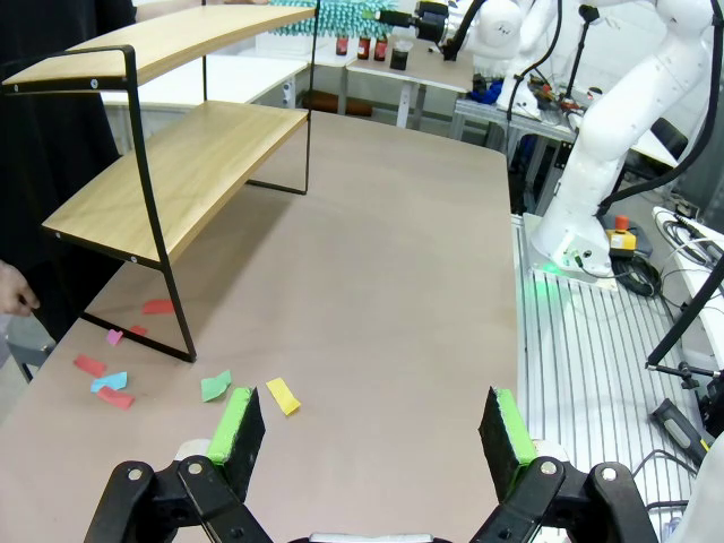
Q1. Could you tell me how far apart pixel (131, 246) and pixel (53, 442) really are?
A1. 25.5 cm

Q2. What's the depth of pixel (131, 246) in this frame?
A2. 36.3 cm

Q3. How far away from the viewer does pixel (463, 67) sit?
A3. 215.2 cm

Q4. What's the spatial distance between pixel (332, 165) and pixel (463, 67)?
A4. 176.4 cm

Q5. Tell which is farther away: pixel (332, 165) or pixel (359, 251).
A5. pixel (332, 165)

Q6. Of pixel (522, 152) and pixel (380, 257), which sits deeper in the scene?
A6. pixel (522, 152)

